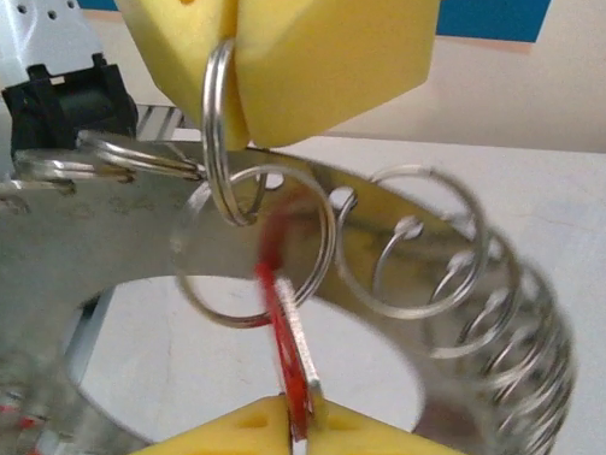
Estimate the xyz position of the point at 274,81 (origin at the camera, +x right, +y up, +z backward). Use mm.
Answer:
(-3, 17, -56)

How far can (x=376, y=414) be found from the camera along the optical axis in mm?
304

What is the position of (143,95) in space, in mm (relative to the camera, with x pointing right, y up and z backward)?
(-228, 189, -683)

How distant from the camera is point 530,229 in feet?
1.677

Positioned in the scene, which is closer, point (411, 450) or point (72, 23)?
point (411, 450)

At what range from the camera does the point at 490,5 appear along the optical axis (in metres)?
0.644

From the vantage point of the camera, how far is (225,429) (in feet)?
0.245

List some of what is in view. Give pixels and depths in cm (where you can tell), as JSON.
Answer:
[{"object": "pale table", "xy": [596, 264], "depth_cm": 46.7}, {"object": "thin red key", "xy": [287, 336]}, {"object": "grey toothed keyring", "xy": [42, 275]}, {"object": "small split ring", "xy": [218, 143]}]

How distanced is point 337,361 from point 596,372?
0.644ft

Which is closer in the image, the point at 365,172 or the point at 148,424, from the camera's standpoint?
the point at 148,424

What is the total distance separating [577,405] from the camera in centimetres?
32.6

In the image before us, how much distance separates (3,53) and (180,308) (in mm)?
217

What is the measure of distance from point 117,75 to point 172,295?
0.575 ft

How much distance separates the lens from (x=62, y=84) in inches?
13.17

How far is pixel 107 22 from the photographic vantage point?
2.038 ft

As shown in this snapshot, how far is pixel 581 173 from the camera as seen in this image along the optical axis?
63.8 centimetres

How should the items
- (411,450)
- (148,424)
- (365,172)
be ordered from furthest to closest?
(365,172) → (148,424) → (411,450)

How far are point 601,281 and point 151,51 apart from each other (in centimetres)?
49.1
